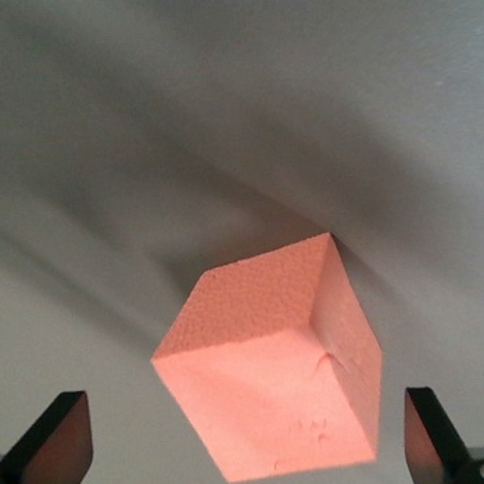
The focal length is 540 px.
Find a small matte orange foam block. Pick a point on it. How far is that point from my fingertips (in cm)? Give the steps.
Where the fingertips would meet: pixel (249, 416), depth ≈ 16.4 cm
Small matte orange foam block: pixel (268, 358), depth ≈ 16.9 cm
Forward = object depth - fingertip depth = 16.9 - 16.4 = 0.5 cm
Right of the fingertips ≈ 0.6 cm
Down from the fingertips ≈ -1.6 cm
Straight-line distance = √(forward² + right² + down²) = √(0.5² + 0.6² + (-1.6)²) = 1.8 cm
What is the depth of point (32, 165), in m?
0.237
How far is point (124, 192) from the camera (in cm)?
23.3
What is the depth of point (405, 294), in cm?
22.7
